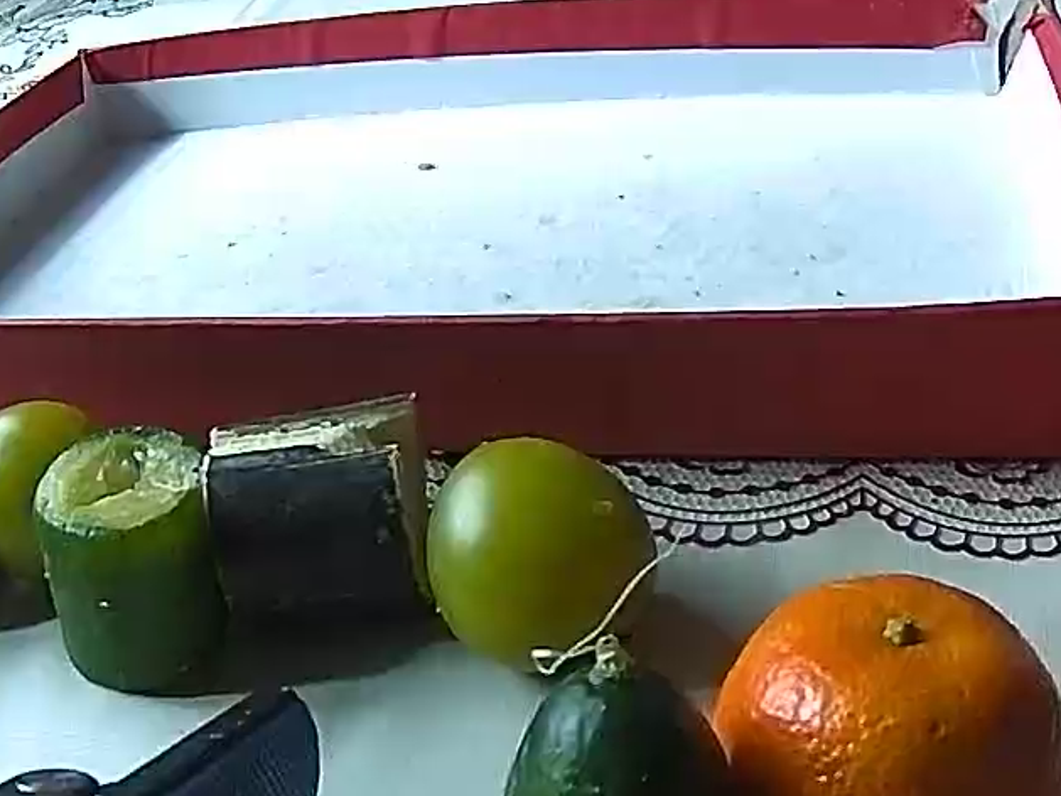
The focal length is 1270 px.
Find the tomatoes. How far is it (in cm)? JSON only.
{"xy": [540, 550], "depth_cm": 18.1}
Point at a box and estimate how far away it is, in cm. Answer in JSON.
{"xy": [469, 381], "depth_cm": 22.3}
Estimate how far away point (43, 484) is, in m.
0.19
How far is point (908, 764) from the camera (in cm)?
13.7
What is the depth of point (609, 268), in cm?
30.0
